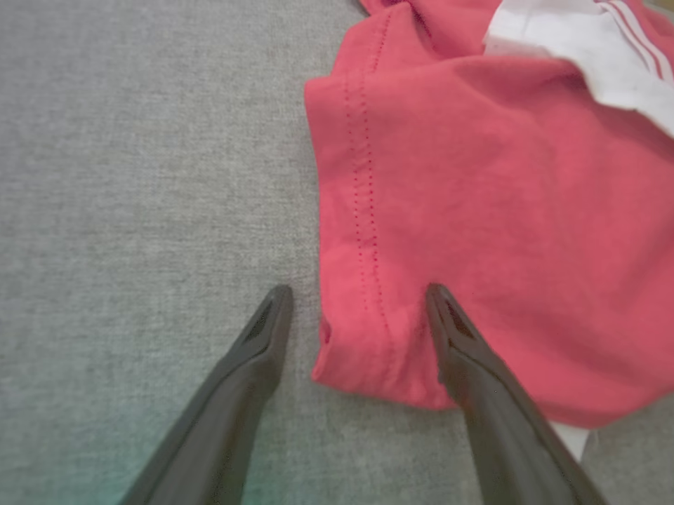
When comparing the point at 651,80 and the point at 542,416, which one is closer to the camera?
the point at 542,416

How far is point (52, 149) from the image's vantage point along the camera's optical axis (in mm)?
108

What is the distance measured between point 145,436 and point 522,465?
0.080m

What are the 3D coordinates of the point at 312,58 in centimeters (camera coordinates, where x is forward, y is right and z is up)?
(14.4, -1.0, 7.9)

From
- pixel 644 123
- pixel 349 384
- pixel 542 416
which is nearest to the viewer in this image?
pixel 542 416

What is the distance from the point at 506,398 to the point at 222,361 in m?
0.061

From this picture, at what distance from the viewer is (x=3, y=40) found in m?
0.128

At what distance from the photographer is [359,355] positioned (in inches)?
3.30

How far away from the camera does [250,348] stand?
0.081 m

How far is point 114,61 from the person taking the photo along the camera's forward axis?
0.423ft

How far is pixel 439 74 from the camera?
104 millimetres

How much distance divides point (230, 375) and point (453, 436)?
2.36 inches

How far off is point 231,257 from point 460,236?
0.217 feet

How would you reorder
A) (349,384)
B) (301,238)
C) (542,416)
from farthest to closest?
1. (301,238)
2. (349,384)
3. (542,416)

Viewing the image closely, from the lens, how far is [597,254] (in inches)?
4.15

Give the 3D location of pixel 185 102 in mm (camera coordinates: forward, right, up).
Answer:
(123, -52, 52)

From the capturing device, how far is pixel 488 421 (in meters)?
0.063

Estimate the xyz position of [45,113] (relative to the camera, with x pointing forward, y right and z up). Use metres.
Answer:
(0.114, -0.094, 0.045)

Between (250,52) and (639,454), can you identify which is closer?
(639,454)

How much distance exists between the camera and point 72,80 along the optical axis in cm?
12.2

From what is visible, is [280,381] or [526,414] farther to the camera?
[280,381]

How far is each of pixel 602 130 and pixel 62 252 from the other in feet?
0.596

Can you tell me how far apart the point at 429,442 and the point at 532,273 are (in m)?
0.053
